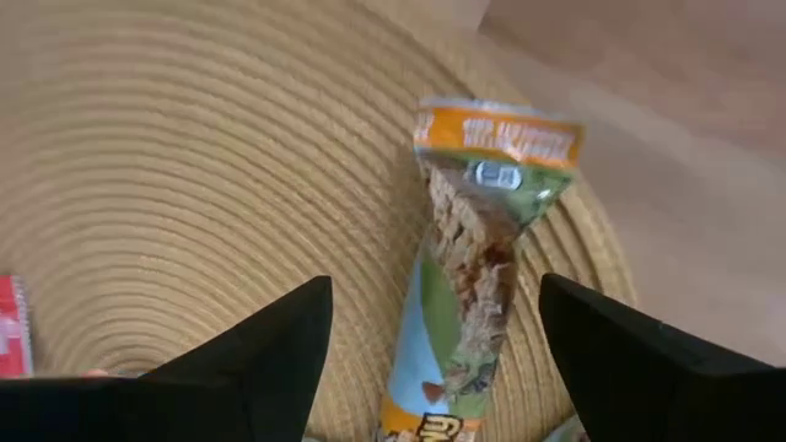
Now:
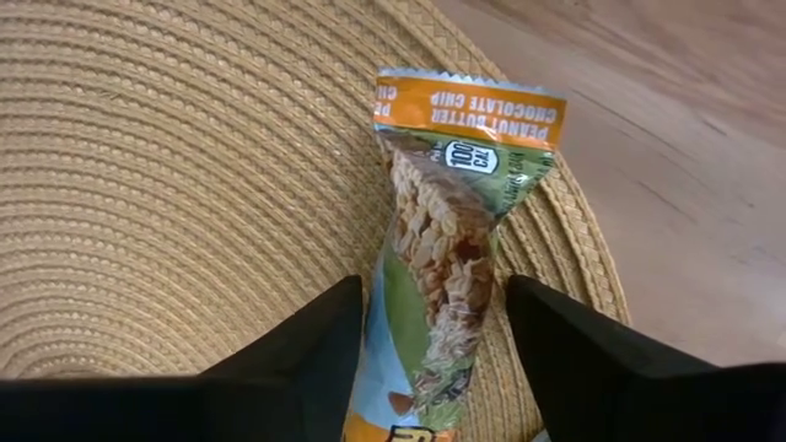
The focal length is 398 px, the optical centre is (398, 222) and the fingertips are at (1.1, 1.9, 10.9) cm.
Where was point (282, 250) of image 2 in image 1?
[328, 255]
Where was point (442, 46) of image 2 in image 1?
[473, 77]
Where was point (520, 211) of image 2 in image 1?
[541, 223]
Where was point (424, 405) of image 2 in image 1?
[453, 395]
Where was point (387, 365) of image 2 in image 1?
[421, 357]
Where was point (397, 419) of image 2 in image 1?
[429, 407]
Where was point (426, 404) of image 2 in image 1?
[455, 394]
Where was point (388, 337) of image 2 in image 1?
[423, 331]
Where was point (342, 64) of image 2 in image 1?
[385, 94]
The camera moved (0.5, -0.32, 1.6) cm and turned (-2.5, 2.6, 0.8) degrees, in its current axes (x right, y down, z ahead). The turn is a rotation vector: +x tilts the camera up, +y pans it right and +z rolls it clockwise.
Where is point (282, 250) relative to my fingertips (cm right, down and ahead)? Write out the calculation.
Same point in image 1: (328, 255)
Lens distortion: small
With the camera's turn undone = (328, 255) rotated by (2.5, -2.6, -0.8) degrees = (310, 239)
Disparity in x = 310 − 282 = 28 px
Pixels from centre = 310 − 398 = -88 px
Depth = (focal length × move right − pixels from centre × move ahead) ÷ disparity = (398 × 0.5 − (-88) × 1.6) ÷ 28 = (199 − (-140.8)) ÷ 28 = 339.8 ÷ 28 = 12.1 cm
Right of the camera = (x − centre x) × depth ÷ focal length = (282 − 398) × 12.1 ÷ 398 = -3.5 cm
Down from the camera = (y − centre y) × depth ÷ focal length = (250 − 222) × 12.1 ÷ 398 = 0.9 cm
Offset = (right, down, depth) − fingertips = (-3.5, 0.9, 12.1) − (1.1, 1.9, 10.9) = (-4.6, -1.0, 1.2) cm
Would the fingertips close on that exact spot? maybe
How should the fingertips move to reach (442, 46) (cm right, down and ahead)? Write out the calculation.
Same point in image 1: (473, 77)
Lens distortion: small
With the camera's turn undone = (473, 77) rotated by (2.5, -2.6, -0.8) degrees = (453, 57)
Disparity in x = 453 − 442 = 11 px
Pixels from centre = 453 − 398 = 55 px
Depth = (focal length × move right − pixels from centre × move ahead) ÷ disparity = (398 × 0.5 − 55 × 1.6) ÷ 11 = (199 − 88) ÷ 11 = 111 ÷ 11 = 10.1 cm
Right of the camera = (x − centre x) × depth ÷ focal length = (442 − 398) × 10.1 ÷ 398 = 1.1 cm
Down from the camera = (y − centre y) × depth ÷ focal length = (46 − 222) × 10.1 ÷ 398 = -4.5 cm
Offset = (right, down, depth) − fingertips = (1.1, -4.5, 10.1) − (1.1, 1.9, 10.9) = (0.0, -6.4, -0.8) cm
Would the fingertips close on that exact spot? no
